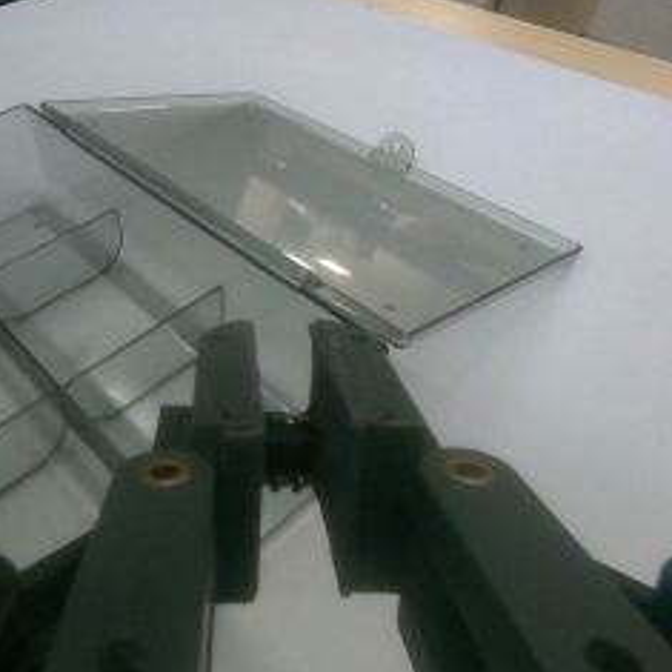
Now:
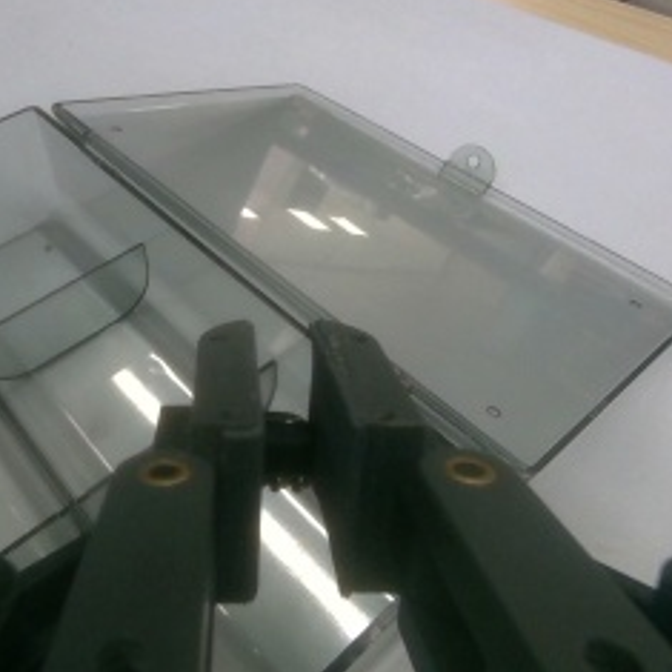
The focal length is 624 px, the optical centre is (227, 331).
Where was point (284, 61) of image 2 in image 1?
[240, 74]
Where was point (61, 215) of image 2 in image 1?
[49, 199]
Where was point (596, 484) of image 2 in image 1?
[486, 381]
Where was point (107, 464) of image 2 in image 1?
[88, 382]
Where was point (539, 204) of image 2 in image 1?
[452, 179]
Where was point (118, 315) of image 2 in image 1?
[97, 272]
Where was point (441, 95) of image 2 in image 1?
[374, 98]
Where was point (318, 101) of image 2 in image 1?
[269, 105]
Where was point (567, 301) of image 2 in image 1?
[471, 251]
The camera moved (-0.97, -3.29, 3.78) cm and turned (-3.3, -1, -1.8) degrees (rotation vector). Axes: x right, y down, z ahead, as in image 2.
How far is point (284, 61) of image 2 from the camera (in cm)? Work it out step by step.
Same point in image 1: (240, 74)
Lens distortion: small
With the camera's turn undone = (240, 74) rotated by (3.3, 1, 1.8) degrees = (260, 31)
Shift in y = 31 - 61 = -30 px
Pixels from centre = 31 - 331 = -300 px
Depth = (focal length × move down - pixels from centre × move ahead) / shift = (624 × (-3.29) - (-300) × 3.78) / (-30) = (-2052.96 - (-1134)) / (-30) = -918.96 / (-30) = 30.6 cm
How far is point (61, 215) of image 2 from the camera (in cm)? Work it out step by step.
Same point in image 1: (49, 199)
Lens distortion: small
With the camera's turn undone = (49, 199) rotated by (3.3, 1, 1.8) degrees = (63, 156)
Shift in y = 156 - 215 = -59 px
Pixels from centre = 156 - 331 = -175 px
Depth = (focal length × move down - pixels from centre × move ahead) / shift = (624 × (-3.29) - (-175) × 3.78) / (-59) = (-2052.96 - (-661.5)) / (-59) = -1391.46 / (-59) = 23.6 cm
